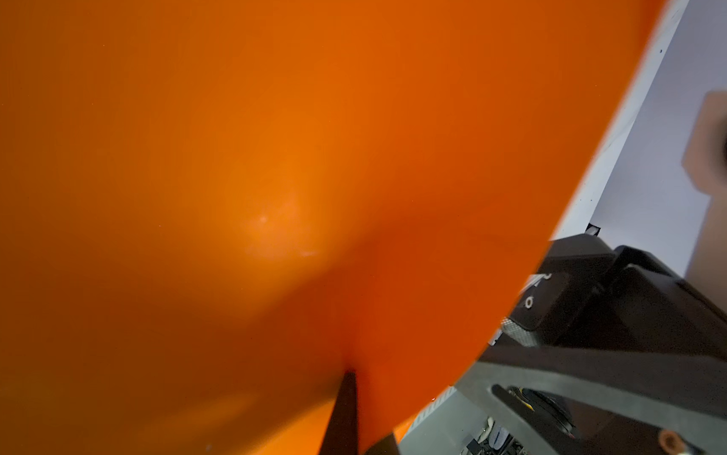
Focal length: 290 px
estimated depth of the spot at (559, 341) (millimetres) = 156
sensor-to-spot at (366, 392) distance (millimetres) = 83
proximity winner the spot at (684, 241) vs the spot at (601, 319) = spot at (601, 319)
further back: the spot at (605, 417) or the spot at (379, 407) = spot at (605, 417)
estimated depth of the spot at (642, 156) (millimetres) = 446
